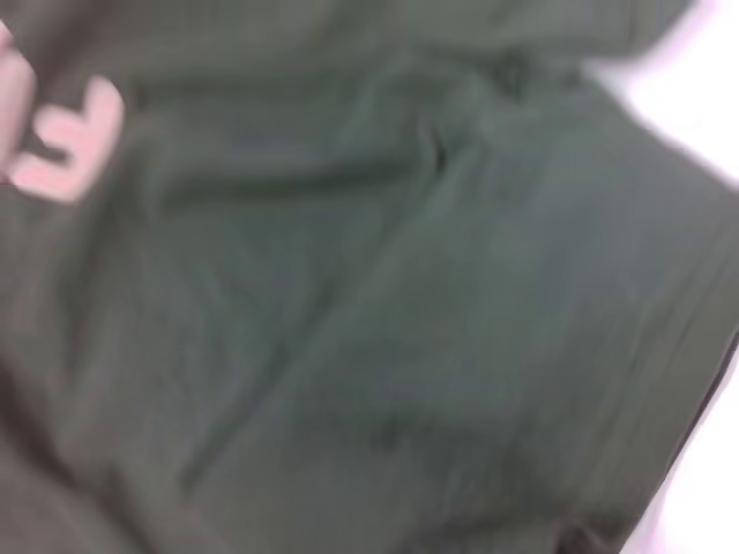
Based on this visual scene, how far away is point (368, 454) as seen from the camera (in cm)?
22.8

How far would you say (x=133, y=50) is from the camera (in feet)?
0.88

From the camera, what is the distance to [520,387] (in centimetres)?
22.6

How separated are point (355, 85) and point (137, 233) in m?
0.10

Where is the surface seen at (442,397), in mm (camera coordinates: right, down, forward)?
(22, 39, 228)

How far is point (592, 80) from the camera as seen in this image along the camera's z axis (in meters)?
0.24

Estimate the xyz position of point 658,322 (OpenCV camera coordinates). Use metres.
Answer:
(0.090, 0.014, 0.224)

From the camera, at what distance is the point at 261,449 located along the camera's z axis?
0.23 m

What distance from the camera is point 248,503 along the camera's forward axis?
230 millimetres

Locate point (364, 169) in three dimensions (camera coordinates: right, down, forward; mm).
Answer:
(-4, -39, 247)

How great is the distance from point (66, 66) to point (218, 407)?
144 millimetres

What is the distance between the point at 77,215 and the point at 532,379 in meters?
0.17

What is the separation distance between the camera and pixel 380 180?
0.25 m

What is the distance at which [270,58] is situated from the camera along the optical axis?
0.857 feet

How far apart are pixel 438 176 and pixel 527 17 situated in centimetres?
6.5

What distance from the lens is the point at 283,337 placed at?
0.24 m

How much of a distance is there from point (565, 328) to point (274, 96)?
5.27 inches

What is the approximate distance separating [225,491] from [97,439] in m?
0.05
